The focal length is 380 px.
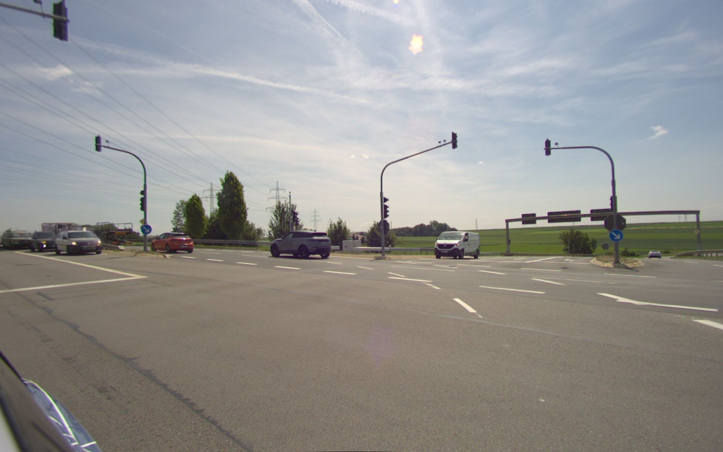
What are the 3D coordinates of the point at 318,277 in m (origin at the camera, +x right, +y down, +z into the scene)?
(-1.20, 1.67, 12.18)

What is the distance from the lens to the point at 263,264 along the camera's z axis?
1789 cm

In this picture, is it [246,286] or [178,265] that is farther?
[178,265]

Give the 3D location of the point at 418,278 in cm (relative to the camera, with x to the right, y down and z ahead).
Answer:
(201, 169, 1206)

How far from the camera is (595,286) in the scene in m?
10.6

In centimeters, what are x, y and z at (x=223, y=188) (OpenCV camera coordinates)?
(-1667, -439, 4716)

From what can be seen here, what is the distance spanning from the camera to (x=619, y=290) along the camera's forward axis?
962 centimetres

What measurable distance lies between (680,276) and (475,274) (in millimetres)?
7713

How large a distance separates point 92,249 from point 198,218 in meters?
30.8

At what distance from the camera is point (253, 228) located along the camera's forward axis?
7440 centimetres

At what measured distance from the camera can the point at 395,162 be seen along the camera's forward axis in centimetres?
2258

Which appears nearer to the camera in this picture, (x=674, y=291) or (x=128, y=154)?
(x=674, y=291)

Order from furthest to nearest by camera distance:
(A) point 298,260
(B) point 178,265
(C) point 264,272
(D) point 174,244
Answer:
1. (D) point 174,244
2. (A) point 298,260
3. (B) point 178,265
4. (C) point 264,272

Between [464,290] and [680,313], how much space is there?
13.1ft

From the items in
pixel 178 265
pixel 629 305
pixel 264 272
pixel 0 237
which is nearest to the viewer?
pixel 629 305

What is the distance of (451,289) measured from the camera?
374 inches

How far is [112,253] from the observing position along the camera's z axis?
82.6 feet

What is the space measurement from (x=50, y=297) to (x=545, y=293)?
11671 millimetres

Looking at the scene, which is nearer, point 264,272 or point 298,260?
point 264,272

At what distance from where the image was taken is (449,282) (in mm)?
11209

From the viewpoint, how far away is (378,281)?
11218 mm

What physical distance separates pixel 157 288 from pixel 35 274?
8023mm

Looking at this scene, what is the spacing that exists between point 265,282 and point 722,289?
1257 cm
